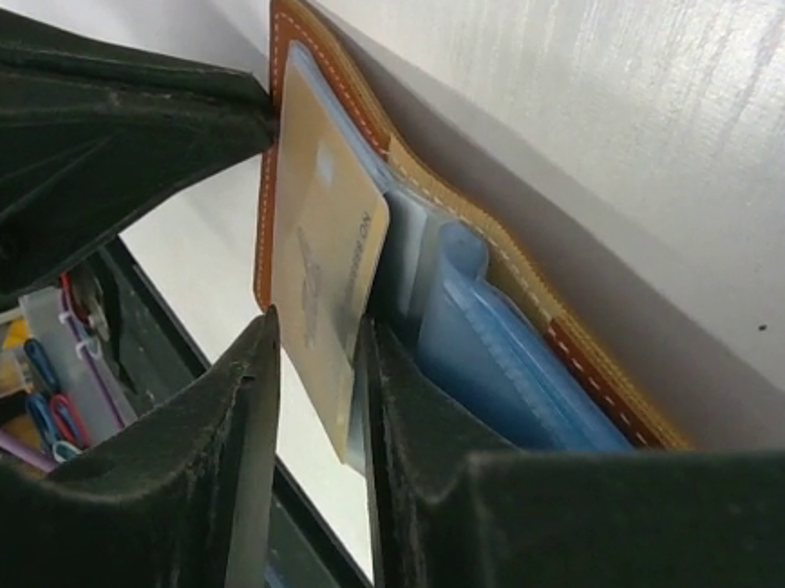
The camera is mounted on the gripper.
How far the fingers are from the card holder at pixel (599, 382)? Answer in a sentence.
It's 6.4 cm.
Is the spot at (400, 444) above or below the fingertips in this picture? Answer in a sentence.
The spot at (400, 444) appears below the fingertips in the picture.
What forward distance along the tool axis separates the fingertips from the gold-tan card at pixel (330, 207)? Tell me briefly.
Around 1.9 cm to go.
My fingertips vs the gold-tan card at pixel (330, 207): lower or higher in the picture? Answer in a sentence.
The fingertips are lower in the picture.
